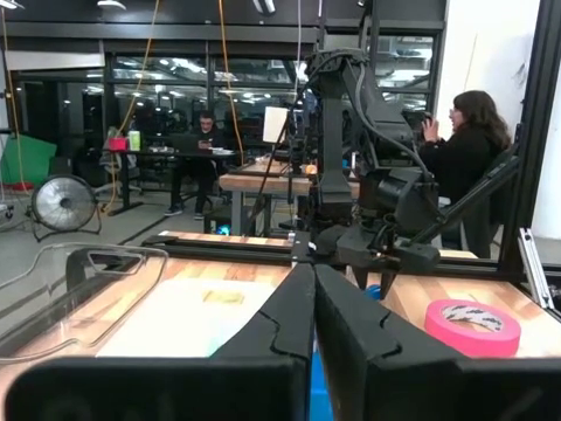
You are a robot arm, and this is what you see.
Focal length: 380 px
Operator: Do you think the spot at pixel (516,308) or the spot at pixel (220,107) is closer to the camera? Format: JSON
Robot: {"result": "spot at pixel (516,308)"}
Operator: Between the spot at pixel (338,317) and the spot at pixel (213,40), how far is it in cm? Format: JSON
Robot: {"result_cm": 483}
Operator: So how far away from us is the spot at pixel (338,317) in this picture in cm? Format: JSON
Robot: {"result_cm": 8}
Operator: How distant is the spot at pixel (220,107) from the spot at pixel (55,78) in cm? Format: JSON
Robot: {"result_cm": 205}
